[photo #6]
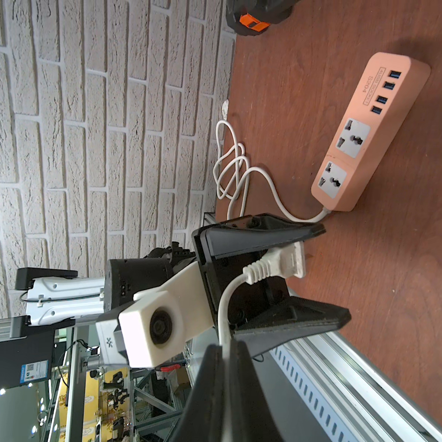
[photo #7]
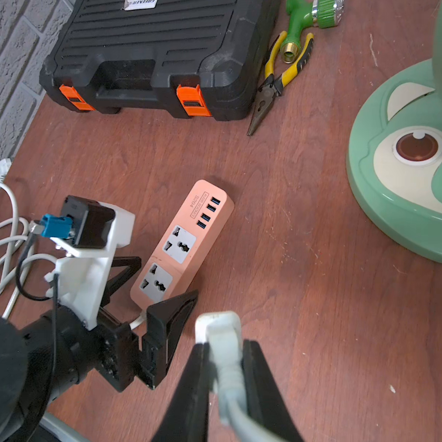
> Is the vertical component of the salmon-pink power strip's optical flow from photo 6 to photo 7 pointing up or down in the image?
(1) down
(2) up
1
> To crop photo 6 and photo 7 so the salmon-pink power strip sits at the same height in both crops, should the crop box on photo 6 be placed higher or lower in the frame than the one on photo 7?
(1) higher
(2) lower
1
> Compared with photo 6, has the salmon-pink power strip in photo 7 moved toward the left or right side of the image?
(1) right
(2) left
2
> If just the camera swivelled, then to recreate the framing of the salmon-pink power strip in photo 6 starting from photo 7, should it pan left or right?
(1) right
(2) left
2
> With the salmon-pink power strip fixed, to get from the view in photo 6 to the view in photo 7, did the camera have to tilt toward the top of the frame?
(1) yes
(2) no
1
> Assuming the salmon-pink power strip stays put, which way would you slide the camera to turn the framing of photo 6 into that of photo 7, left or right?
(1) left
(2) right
2
